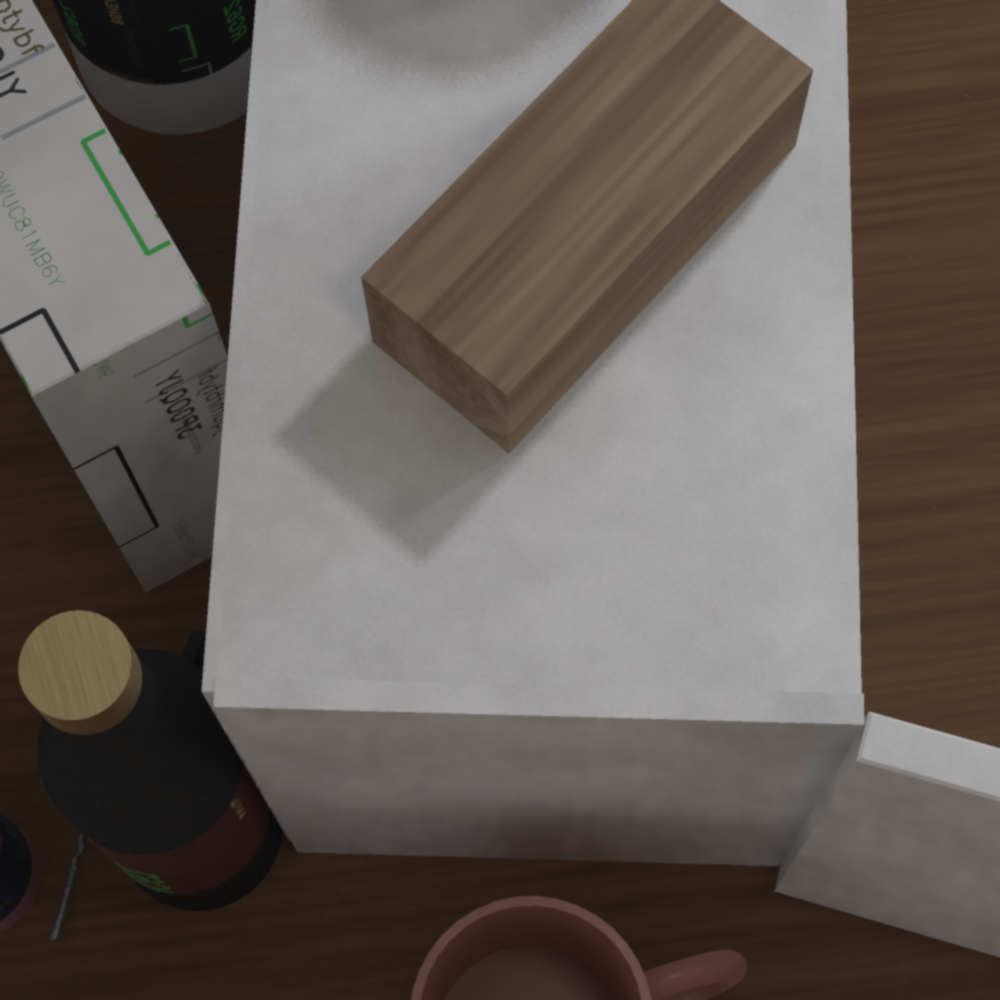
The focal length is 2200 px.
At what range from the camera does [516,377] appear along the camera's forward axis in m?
0.574

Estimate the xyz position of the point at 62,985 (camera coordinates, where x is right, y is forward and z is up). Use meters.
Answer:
(-0.156, 0.784, -0.173)

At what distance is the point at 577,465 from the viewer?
0.612 metres

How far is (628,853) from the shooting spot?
0.779 meters

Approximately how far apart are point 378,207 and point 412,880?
10.66 inches

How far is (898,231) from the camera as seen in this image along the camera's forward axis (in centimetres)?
87.6

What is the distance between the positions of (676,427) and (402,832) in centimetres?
21.1

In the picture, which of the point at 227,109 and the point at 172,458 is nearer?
the point at 172,458

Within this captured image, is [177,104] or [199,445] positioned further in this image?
[177,104]

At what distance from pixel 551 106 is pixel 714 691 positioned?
0.165 meters

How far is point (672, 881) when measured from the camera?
2.599ft

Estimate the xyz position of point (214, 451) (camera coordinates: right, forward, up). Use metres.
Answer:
(-0.097, 0.749, 0.016)

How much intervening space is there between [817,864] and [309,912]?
7.39 inches

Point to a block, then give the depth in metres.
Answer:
(585, 209), 0.589 metres

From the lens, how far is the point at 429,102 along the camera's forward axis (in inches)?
25.59

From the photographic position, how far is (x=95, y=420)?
26.75 inches

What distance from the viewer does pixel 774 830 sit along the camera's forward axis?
0.730 m

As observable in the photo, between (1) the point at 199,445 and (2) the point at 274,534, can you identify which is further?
(1) the point at 199,445
